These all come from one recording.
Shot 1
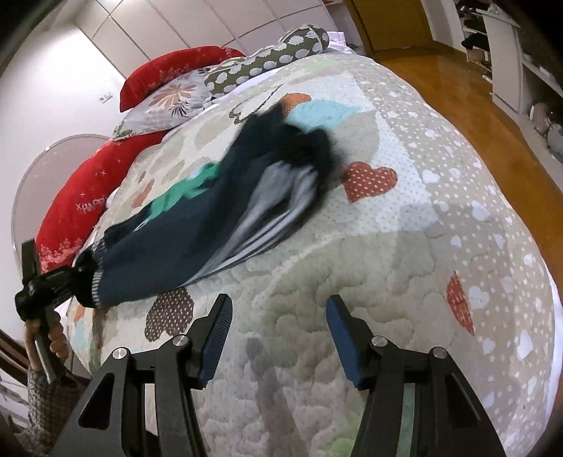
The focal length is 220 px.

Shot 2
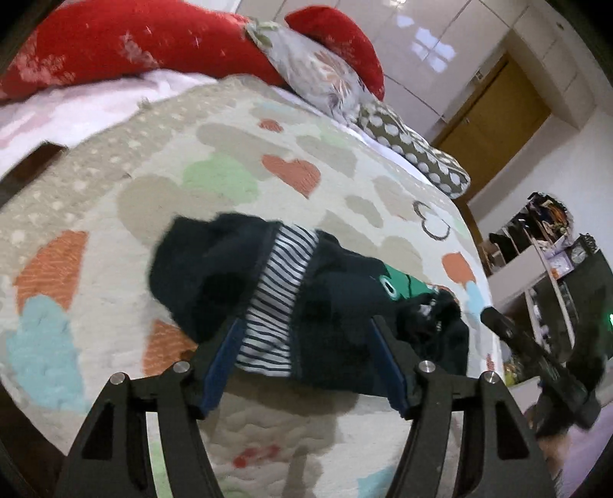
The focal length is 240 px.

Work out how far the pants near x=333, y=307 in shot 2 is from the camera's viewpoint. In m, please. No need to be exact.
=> Depth: 0.20m.
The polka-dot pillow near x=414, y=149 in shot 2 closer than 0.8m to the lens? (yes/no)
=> Yes.
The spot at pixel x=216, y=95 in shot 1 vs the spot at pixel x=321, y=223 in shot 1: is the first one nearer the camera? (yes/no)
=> No.
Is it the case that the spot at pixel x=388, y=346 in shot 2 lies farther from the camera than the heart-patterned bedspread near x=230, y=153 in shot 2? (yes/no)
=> No.
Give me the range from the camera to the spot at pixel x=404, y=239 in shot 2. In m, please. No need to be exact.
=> The camera is 0.36m from the spot at pixel x=404, y=239 in shot 2.
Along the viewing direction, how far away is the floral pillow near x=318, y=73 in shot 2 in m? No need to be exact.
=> 0.49m.
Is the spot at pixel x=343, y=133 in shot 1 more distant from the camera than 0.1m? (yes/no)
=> Yes.
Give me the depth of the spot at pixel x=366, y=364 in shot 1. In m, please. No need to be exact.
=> 0.07m from the camera.
